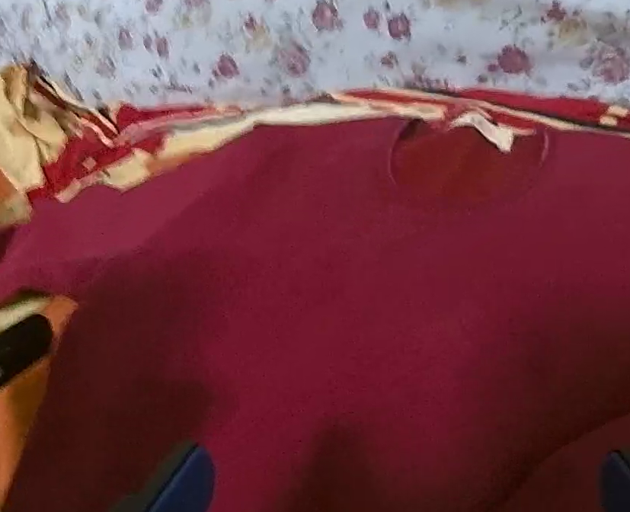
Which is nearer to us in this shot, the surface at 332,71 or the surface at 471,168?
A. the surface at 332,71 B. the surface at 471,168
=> B
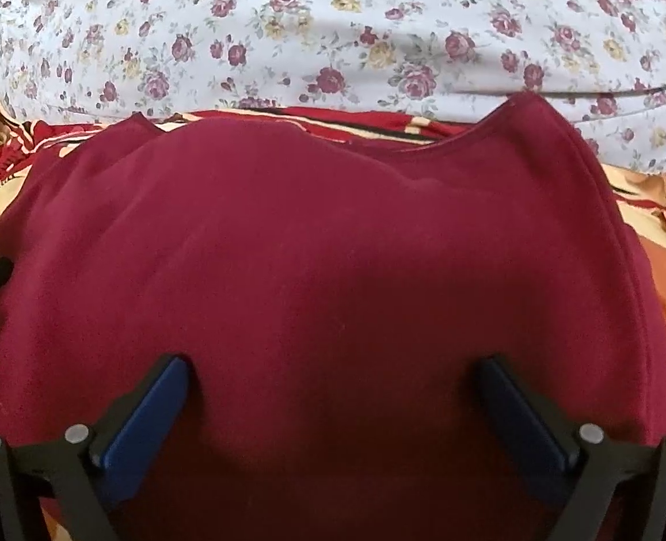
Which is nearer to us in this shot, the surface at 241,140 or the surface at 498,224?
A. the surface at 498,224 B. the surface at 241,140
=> A
